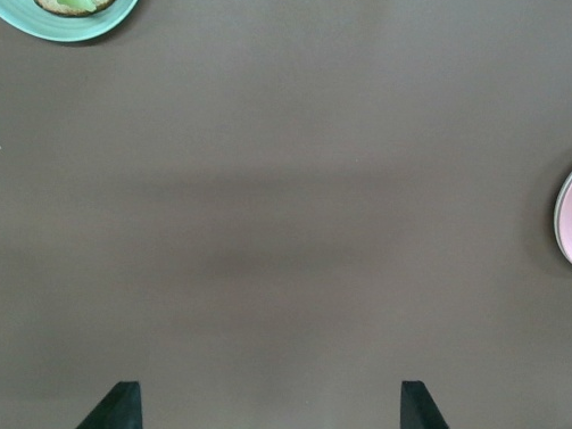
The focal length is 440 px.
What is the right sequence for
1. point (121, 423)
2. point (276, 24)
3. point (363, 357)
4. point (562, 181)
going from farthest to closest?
1. point (363, 357)
2. point (562, 181)
3. point (276, 24)
4. point (121, 423)

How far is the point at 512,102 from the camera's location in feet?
1.776

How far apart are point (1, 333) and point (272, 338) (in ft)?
1.243

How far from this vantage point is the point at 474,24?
0.514 metres

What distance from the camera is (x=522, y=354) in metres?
0.652

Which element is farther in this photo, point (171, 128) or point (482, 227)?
point (482, 227)

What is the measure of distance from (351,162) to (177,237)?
0.246 meters

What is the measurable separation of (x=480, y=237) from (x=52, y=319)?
1.975ft

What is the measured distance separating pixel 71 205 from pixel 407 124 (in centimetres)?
43.7

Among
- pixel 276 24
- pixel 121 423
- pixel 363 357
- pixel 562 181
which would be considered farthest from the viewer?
pixel 363 357

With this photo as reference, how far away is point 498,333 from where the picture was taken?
0.640 metres

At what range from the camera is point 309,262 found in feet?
1.963

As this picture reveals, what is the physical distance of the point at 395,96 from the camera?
1.759 feet

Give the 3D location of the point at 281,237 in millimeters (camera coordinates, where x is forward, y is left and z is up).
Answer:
(586, 5, -30)

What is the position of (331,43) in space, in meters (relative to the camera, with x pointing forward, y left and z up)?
(0.517, -0.054, 0.199)

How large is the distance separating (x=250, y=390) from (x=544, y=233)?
47.9cm

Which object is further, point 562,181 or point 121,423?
point 562,181

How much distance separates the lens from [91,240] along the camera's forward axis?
0.583 m

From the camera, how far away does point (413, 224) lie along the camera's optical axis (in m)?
0.586

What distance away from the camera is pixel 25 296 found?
605mm

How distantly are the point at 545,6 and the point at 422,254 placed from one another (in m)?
0.334

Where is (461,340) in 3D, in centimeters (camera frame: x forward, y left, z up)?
(64.2, -26.1, -18.8)
